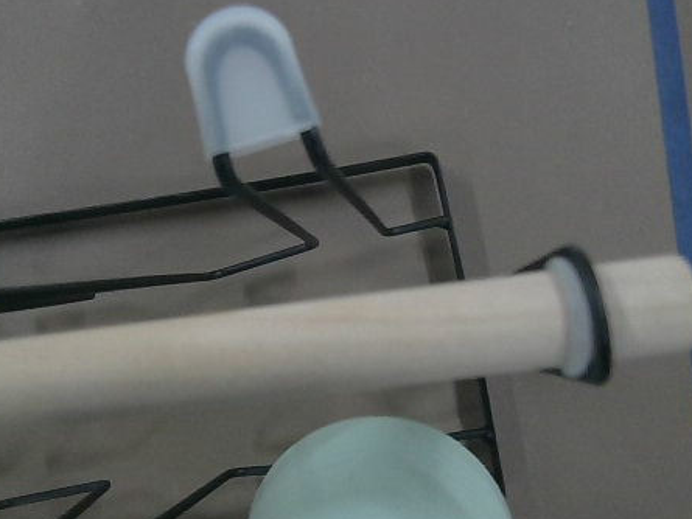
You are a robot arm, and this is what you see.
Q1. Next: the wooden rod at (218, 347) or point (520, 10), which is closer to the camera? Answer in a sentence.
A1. In this photo, of the wooden rod at (218, 347) and point (520, 10), the one closer to the camera is the wooden rod at (218, 347).

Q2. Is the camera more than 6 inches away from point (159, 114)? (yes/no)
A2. Yes.

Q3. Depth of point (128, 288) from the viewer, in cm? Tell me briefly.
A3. Looking through the camera, point (128, 288) is about 28.3 centimeters away.

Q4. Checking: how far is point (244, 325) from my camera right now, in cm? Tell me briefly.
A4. The range from the camera to point (244, 325) is 10.3 centimeters.

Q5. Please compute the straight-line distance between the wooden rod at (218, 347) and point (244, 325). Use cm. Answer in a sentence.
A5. The distance from the wooden rod at (218, 347) to point (244, 325) is 0.5 centimeters.

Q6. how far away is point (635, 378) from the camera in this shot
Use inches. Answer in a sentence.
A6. Relative to the camera, point (635, 378) sits at a depth of 10.7 inches.

